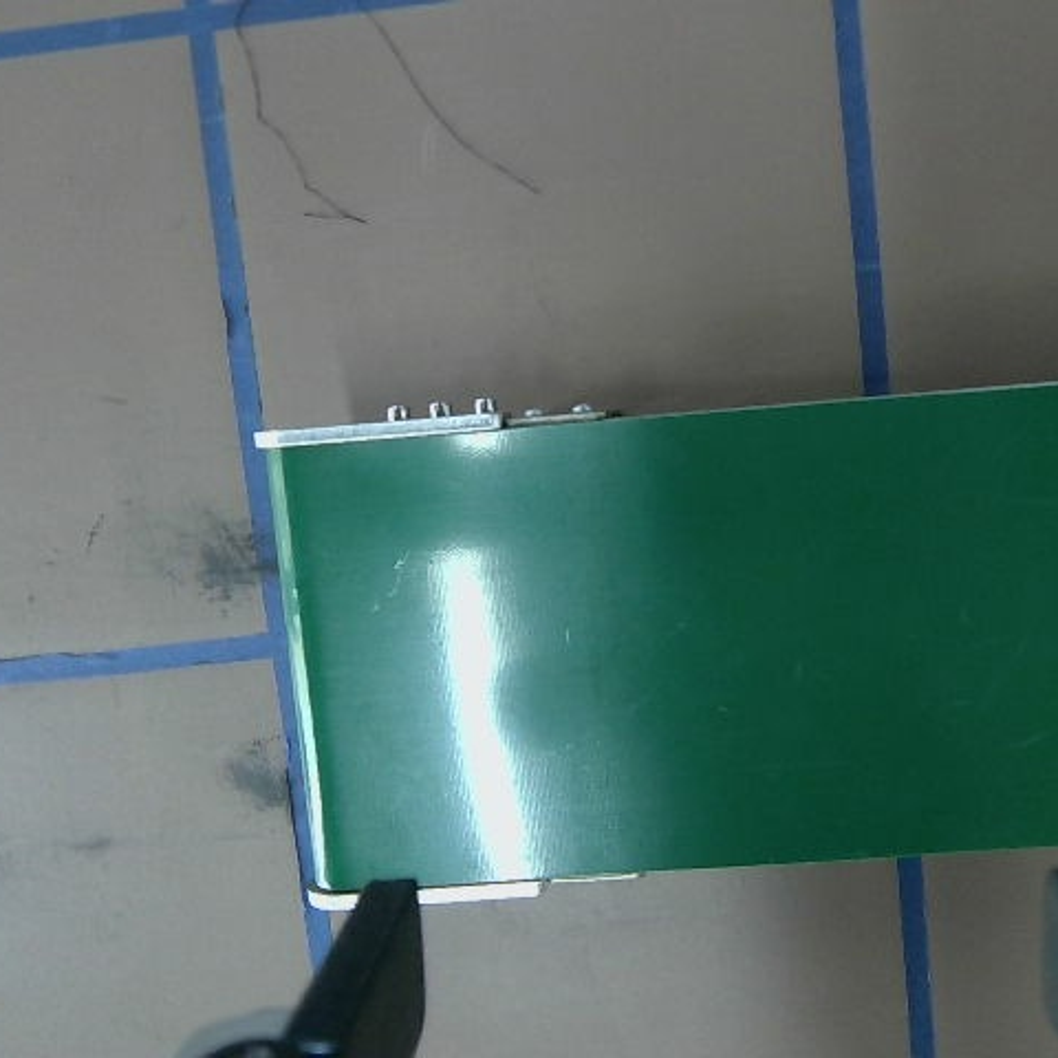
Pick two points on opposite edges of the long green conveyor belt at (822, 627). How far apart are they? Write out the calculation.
Physical size ≈ 14.7 cm
Opposite edges: (806, 406), (840, 856)
Apparent size = √((840 − 806)² + (856 − 406)²) = 451 px
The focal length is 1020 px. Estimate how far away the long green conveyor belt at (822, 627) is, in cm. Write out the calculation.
Distance = focal length × physical size / apparent size = 1020 × 14.7 / 451 = 33.2 cm
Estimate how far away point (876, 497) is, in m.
0.326
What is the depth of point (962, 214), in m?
0.381
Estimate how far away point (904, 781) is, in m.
0.332
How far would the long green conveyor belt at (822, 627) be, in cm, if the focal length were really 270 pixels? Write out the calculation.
Distance = focal length × physical size / apparent size = 270 × 14.7 / 451 = 8.8 cm
